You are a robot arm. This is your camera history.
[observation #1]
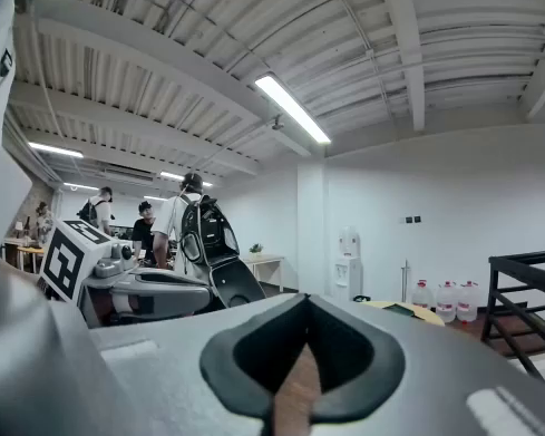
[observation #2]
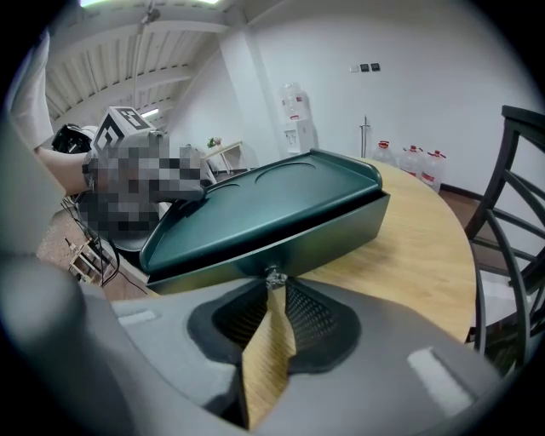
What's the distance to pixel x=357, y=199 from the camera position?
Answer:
Approximately 0.10 meters
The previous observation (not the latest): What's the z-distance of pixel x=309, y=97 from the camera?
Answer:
Approximately 1.82 meters
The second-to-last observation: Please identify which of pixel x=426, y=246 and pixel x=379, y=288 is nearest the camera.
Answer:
Pixel x=426, y=246
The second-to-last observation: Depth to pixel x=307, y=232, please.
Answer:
Approximately 2.68 meters
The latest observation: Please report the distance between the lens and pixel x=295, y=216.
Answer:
Approximately 0.10 meters
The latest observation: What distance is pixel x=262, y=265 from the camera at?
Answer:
Approximately 0.10 meters
